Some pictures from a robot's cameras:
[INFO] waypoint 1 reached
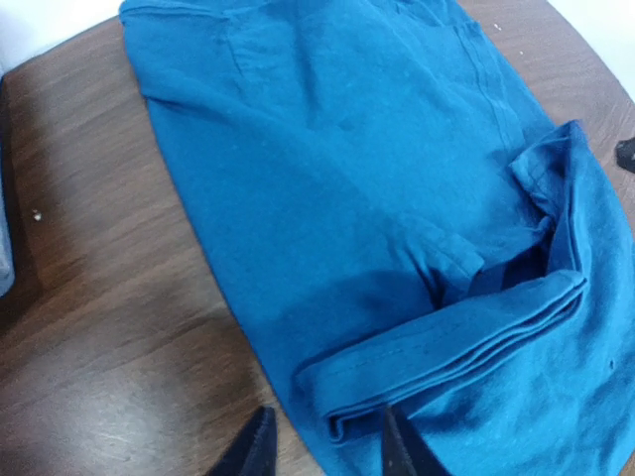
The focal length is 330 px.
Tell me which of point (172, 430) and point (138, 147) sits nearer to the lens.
point (172, 430)
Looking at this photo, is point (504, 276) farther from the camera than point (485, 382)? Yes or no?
yes
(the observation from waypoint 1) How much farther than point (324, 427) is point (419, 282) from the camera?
approx. 26 millimetres
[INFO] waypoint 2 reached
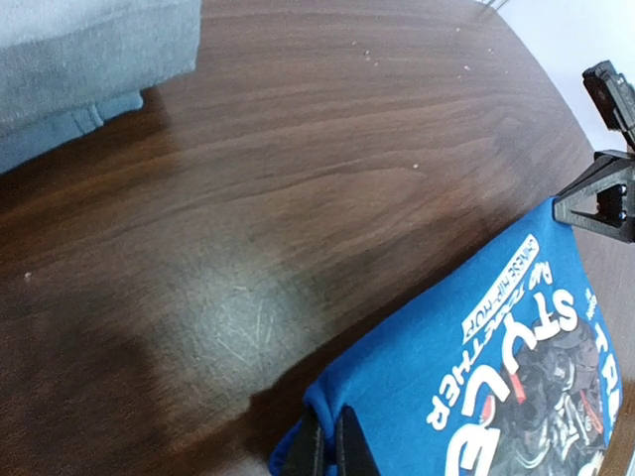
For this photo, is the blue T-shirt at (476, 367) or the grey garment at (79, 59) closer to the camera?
the grey garment
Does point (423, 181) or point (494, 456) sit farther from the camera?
point (423, 181)
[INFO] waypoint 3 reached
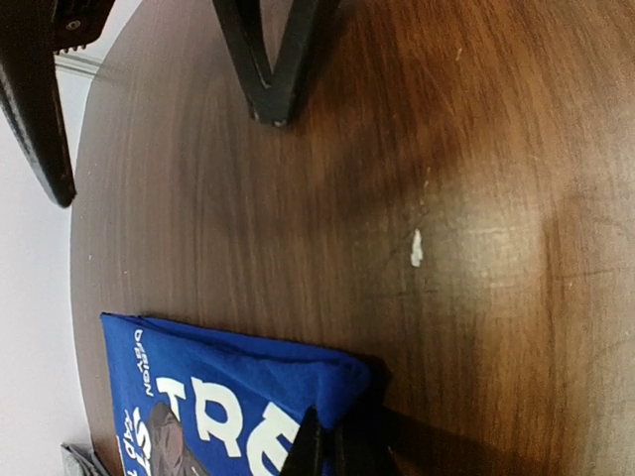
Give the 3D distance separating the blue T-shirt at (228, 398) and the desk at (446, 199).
approx. 96 millimetres
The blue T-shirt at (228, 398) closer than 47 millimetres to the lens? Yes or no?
no
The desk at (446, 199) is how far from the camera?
approx. 83 millimetres
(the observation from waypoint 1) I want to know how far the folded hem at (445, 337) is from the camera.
approx. 114 millimetres
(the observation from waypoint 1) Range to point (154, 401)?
approx. 119 millimetres
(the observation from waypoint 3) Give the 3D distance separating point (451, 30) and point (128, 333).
approx. 203 millimetres
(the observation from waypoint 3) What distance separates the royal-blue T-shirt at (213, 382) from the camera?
approx. 111 millimetres
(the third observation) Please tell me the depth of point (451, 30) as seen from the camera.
approx. 81 millimetres
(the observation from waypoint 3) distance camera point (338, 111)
approx. 106 millimetres
